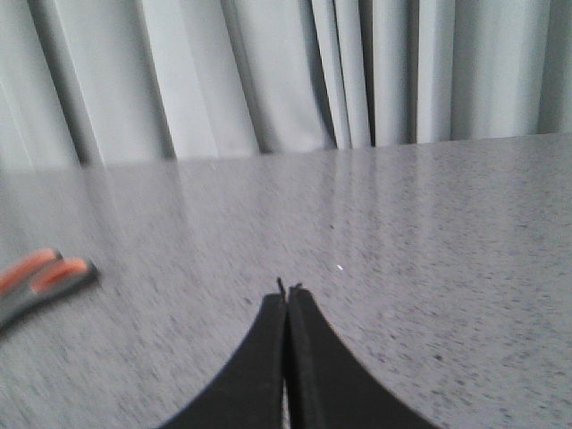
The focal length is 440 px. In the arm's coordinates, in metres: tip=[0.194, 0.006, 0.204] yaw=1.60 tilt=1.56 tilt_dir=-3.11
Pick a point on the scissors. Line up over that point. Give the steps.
Scissors: pixel (45, 276)
Spot straight below the gripper: below the image
Offset right in the image ≈ -0.202 m
Offset up in the image ≈ 0.207 m
Image right, in the arm's axes = (cos(yaw), sin(yaw)) = (cos(1.60), sin(1.60)) = (-0.029, 1.000)
Image up, in the arm's axes = (-sin(yaw), cos(yaw)) = (-1.000, -0.029)
Move = offset right × image right + offset up × image up = -0.202 × (-0.029, 1.000) + 0.207 × (-1.000, -0.029) = (-0.201, -0.208) m
Goal = tip + move = (0.194, 0.006) + (-0.201, -0.208) = (-0.007, -0.202) m
Length of the move = √((-0.201)² + (-0.208)²) = 0.289 m
Lined up already (within 0.02 m)? 0.289 ≥ 0.02, so no
